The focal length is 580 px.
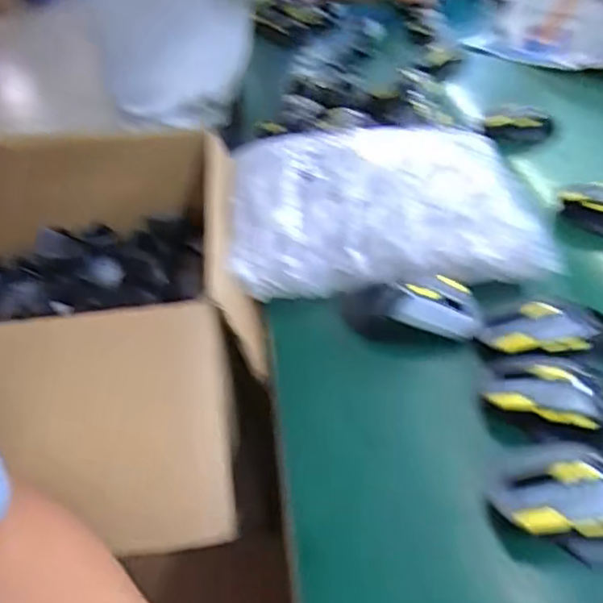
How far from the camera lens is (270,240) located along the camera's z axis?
566mm

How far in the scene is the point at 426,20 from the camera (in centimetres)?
126.8

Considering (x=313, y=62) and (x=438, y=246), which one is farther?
(x=313, y=62)

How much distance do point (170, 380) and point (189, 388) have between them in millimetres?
18

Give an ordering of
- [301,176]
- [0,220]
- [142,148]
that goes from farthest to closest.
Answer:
[0,220]
[142,148]
[301,176]

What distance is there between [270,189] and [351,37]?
2.395ft

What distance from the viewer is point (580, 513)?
441mm

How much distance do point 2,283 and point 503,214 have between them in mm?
599

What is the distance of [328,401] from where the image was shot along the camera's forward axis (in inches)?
20.62

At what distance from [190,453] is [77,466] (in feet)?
0.327

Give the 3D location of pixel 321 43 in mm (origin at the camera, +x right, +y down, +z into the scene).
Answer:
(42, -546, 1223)

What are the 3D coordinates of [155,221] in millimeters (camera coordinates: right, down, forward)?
(-199, -109, 787)

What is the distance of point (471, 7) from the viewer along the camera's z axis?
1.309 metres

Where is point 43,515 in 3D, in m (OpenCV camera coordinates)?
(-0.156, 0.130, 0.352)

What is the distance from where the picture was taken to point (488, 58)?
109.3 centimetres

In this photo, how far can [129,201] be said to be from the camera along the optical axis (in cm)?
78.1

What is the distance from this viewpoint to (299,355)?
534 mm

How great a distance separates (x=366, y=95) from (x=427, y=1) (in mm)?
522

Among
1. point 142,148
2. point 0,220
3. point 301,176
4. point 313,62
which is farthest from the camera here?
point 313,62

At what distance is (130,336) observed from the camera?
0.467 m

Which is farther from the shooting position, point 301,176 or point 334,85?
point 334,85

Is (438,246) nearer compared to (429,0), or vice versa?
(438,246)

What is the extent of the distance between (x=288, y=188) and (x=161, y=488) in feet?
1.046
